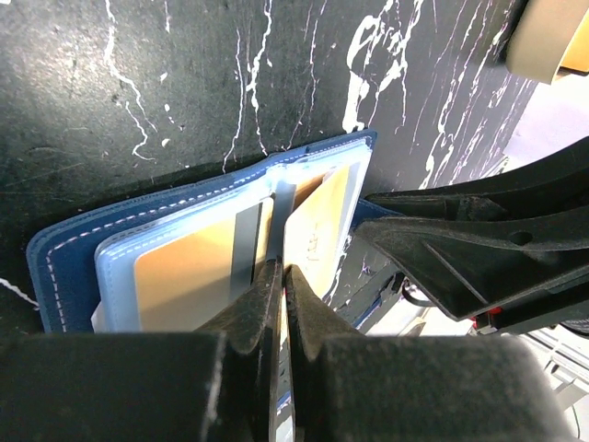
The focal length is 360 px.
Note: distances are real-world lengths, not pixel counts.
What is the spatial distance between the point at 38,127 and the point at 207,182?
0.05 metres

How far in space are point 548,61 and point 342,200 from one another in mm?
239

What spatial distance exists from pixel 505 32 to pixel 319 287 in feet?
0.83

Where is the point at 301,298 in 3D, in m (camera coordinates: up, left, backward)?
(-0.021, -0.004, -0.103)

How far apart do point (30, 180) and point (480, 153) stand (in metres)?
0.49

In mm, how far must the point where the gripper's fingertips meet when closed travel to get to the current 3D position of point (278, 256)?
6

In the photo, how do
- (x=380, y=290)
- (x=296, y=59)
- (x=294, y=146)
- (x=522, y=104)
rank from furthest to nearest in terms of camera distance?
(x=522, y=104) > (x=380, y=290) > (x=294, y=146) > (x=296, y=59)

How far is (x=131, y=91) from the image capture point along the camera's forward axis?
8.2 cm

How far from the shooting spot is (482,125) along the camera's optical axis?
0.38 m

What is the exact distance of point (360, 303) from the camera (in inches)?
13.95

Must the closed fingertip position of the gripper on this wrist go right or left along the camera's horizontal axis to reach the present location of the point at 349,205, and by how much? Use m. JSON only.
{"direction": "right", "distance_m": 0.032}

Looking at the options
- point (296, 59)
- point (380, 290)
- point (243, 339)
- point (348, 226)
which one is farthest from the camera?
point (380, 290)

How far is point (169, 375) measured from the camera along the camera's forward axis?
0.03m

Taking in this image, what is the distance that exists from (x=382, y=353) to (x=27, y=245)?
8.3cm

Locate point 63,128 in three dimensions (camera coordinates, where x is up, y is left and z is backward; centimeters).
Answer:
(2.0, 4.7, -7.5)

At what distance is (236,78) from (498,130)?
47.5cm

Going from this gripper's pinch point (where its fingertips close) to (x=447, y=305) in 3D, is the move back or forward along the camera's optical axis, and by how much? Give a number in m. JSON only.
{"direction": "forward", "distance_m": 0.056}

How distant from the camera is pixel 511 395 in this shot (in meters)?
0.03

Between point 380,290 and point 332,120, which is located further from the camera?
point 380,290

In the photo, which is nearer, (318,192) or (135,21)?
(135,21)

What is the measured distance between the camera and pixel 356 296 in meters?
0.33

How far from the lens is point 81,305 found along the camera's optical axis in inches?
3.69

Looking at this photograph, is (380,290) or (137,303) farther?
(380,290)

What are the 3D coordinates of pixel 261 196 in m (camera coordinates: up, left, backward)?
(0.009, 0.009, -0.124)

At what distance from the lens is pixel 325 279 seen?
20.5 cm

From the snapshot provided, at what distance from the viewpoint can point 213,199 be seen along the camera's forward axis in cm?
10.9

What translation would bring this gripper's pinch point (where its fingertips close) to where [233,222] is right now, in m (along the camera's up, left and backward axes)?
(0.019, 0.016, 0.032)
